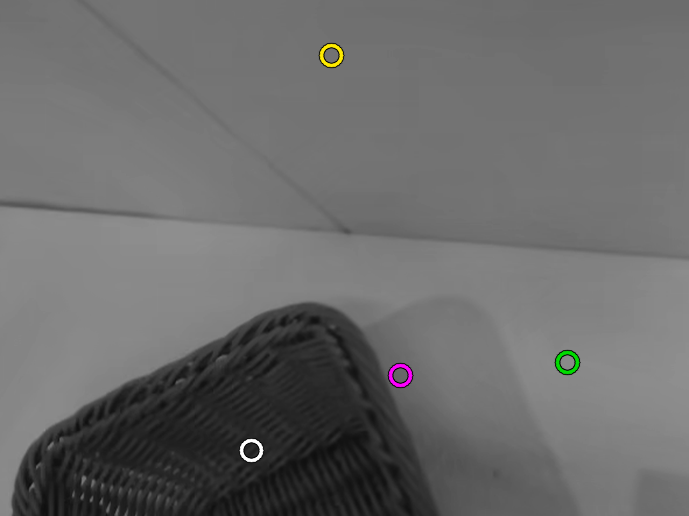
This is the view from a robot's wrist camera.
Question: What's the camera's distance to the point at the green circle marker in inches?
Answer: 12.7

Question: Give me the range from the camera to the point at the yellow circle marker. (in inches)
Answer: 10.0

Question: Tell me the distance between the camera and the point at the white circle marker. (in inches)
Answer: 14.5

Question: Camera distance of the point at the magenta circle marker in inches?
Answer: 14.2

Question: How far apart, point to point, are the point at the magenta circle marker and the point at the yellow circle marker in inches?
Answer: 6.8

